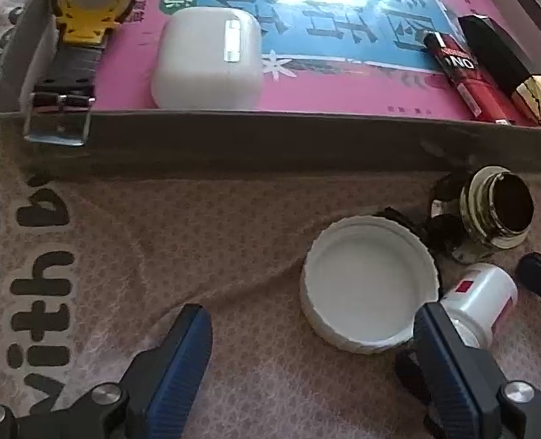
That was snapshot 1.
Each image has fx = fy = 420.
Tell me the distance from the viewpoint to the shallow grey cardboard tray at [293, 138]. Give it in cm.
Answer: approx. 14.5 cm
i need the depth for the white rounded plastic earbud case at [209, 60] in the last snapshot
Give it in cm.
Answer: approx. 15.1 cm
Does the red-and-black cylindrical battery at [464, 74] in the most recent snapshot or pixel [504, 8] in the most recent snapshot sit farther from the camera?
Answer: pixel [504, 8] in the most recent snapshot
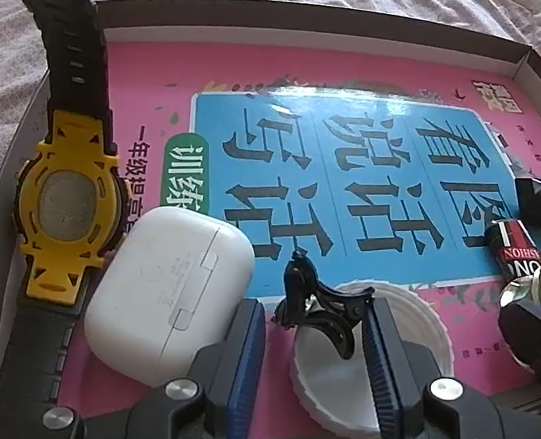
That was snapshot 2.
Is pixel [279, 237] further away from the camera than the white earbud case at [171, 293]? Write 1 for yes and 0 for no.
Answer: 1
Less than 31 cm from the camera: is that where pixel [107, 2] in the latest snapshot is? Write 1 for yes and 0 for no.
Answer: 1
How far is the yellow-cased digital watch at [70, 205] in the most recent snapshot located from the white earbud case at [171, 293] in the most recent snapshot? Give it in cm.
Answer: approx. 4.8 cm
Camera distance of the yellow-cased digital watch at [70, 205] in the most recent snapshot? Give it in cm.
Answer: approx. 12.9 cm
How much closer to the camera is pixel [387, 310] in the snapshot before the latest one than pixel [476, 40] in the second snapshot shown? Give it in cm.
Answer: 10.3 cm
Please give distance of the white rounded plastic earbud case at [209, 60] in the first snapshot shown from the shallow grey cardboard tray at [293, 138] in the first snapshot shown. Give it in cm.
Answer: approx. 4.7 cm
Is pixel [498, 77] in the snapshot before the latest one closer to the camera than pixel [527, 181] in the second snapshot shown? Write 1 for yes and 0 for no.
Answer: 0
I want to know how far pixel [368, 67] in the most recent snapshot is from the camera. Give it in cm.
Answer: approx. 23.9 cm
